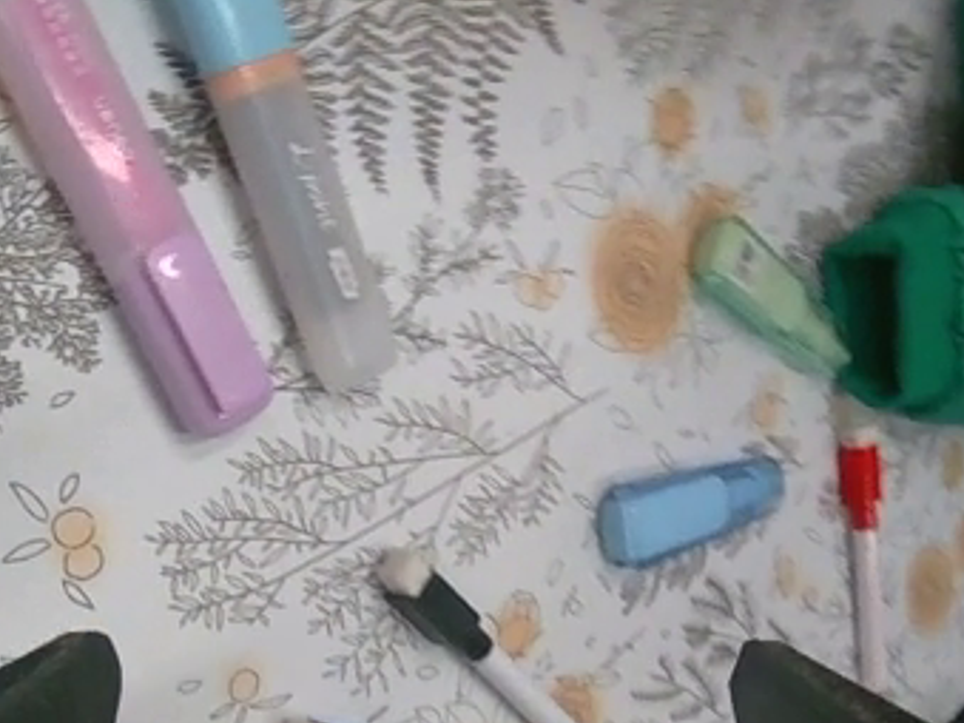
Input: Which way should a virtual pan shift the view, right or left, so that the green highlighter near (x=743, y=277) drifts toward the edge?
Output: left
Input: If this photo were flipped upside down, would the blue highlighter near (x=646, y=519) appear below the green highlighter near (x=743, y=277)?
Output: no
